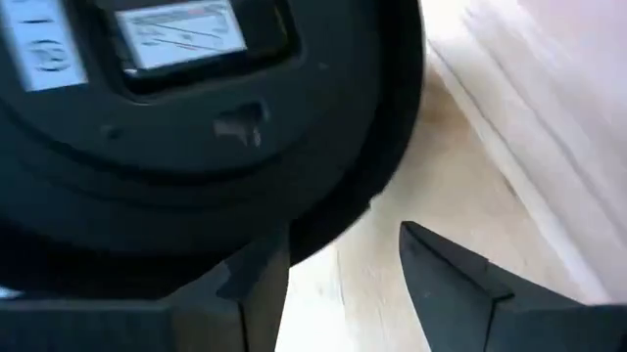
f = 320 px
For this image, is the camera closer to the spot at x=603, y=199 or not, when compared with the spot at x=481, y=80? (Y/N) Y.
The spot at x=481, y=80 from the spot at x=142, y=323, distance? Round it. 16 cm.
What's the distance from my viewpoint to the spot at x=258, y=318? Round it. 7 cm.
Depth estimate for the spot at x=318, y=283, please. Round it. 17 cm.
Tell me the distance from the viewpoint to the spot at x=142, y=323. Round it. 4 cm.
